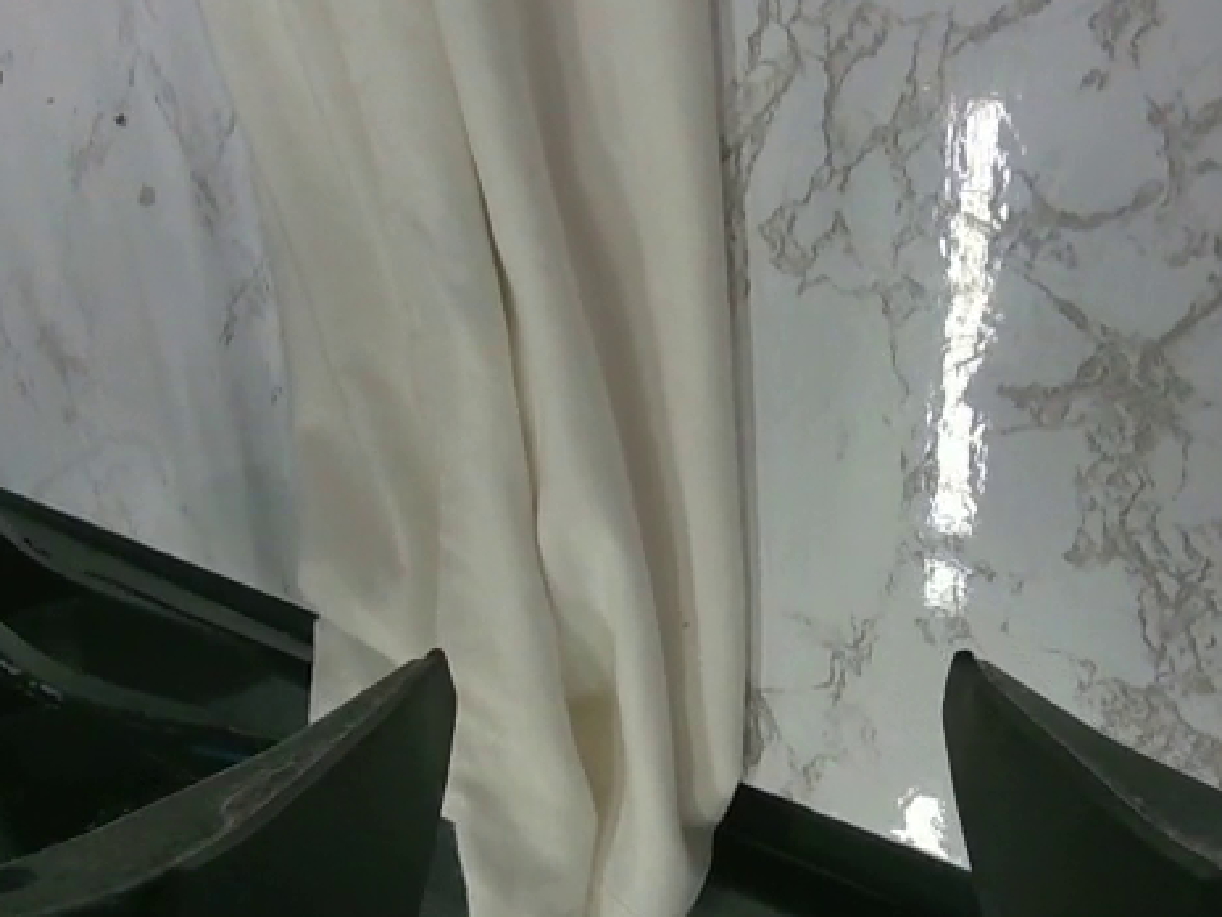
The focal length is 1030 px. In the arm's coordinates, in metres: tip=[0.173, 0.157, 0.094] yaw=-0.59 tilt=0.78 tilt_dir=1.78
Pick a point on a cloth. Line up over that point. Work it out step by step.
Cloth: at (470, 85)
Going straight down, the gripper lands at: (934, 522)
Gap right in the image ≈ -0.102 m
Gap up in the image ≈ 0.086 m
Image right, in the arm's axes = (cos(yaw), sin(yaw)) = (cos(-0.59), sin(-0.59)) = (0.831, -0.556)
Image up, in the arm's axes = (-sin(yaw), cos(yaw)) = (0.556, 0.831)
Move = gap right × image right + gap up × image up = -0.102 × (0.831, -0.556) + 0.086 × (0.556, 0.831) = (-0.037, 0.128) m
Goal = tip + move = (0.173, 0.157) + (-0.037, 0.128) = (0.136, 0.285) m
Length of the move = √((-0.037)² + 0.128²) = 0.133 m
Lined up before the move (within 0.02 m)? 0.133 ≥ 0.02, so no
